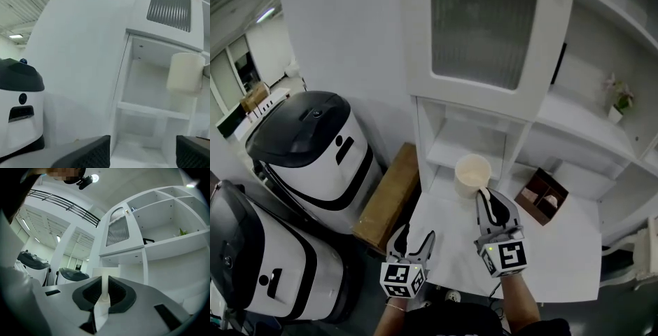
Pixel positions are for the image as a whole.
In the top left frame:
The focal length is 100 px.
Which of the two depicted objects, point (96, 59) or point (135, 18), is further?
point (96, 59)

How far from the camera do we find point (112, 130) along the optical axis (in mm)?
329

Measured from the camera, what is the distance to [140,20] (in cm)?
31.9

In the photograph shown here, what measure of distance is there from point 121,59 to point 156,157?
465mm

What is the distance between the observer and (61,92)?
0.798m

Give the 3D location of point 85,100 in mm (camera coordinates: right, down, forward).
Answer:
(-134, 112, 727)

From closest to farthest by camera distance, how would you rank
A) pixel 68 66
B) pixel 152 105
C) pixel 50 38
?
1. pixel 152 105
2. pixel 68 66
3. pixel 50 38

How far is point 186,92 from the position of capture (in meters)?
0.168

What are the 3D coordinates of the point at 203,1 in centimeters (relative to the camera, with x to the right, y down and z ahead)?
(43.2, -42.9, 27.0)

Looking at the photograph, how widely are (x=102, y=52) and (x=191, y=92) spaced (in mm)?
649

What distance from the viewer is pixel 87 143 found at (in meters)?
0.072

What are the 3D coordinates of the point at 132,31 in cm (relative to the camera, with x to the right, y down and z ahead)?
(8.3, -18.2, 32.9)

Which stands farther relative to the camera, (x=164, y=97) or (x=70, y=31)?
(x=70, y=31)

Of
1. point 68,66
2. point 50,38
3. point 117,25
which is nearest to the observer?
point 117,25

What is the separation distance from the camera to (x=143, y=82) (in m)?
0.574

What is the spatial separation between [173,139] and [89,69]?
65.8 centimetres

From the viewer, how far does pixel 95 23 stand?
786mm

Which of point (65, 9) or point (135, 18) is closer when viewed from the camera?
point (135, 18)

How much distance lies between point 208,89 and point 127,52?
601mm

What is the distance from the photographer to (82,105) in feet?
2.400

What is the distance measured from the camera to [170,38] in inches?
11.19

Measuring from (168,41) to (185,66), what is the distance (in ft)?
0.585

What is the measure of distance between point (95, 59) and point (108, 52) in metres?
0.106
